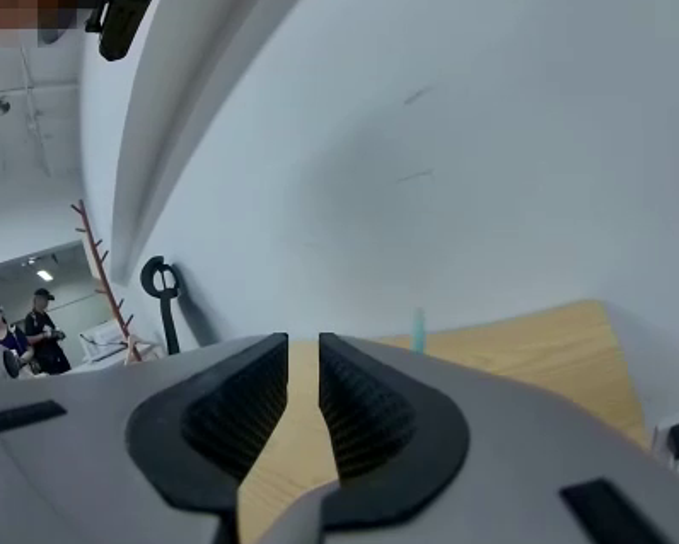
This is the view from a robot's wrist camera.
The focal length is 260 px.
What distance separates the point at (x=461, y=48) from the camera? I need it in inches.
That's 8.9 in.
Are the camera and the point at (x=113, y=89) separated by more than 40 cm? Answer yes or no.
yes
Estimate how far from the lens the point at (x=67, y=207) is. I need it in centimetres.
Approximately 213.1 cm.
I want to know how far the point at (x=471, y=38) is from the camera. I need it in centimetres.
About 21.4 cm.
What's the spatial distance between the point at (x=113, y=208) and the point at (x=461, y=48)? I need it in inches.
Roughly 55.9 in in a straight line.
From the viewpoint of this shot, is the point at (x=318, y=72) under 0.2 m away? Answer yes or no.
no
